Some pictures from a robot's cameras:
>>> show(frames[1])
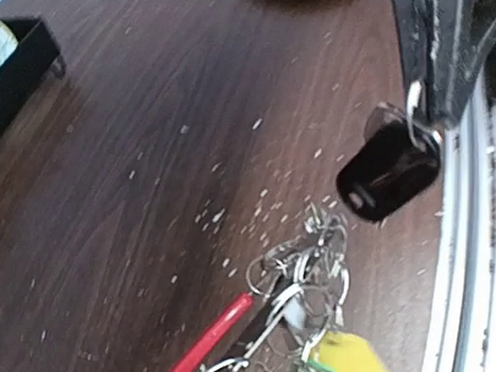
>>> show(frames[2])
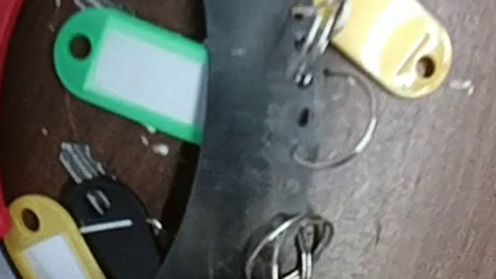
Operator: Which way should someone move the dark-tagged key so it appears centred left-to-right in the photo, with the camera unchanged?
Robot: right
